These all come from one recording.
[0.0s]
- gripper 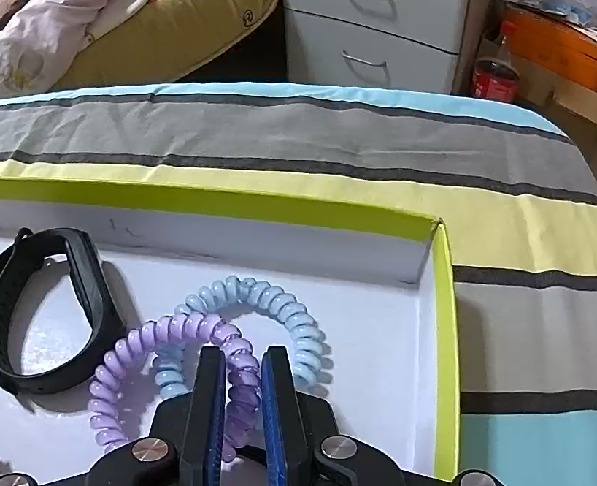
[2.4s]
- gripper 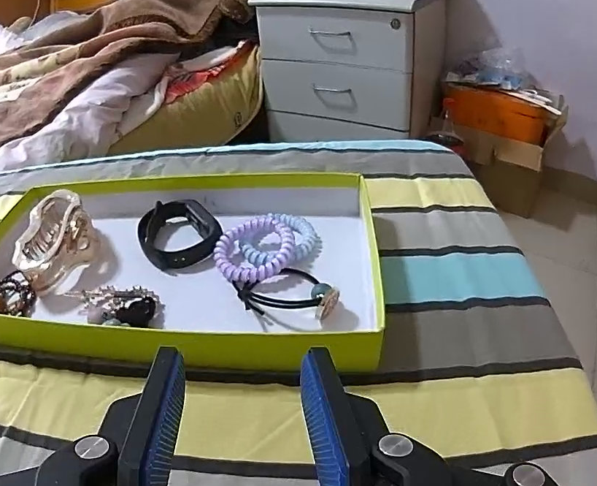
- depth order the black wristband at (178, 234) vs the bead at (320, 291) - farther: the black wristband
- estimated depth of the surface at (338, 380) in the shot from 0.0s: 137 millimetres
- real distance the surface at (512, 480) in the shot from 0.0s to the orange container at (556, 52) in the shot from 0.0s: 981 millimetres
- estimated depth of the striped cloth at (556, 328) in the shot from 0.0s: 150 millimetres
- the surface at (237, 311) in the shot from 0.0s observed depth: 151 millimetres
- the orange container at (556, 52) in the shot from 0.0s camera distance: 804 millimetres
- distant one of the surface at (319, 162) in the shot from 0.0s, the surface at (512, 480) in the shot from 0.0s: the surface at (319, 162) in the shot from 0.0s
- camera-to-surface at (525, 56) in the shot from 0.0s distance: 841 millimetres
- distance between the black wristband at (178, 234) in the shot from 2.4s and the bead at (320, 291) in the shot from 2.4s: 126 millimetres
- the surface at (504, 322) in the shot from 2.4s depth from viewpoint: 247 millimetres
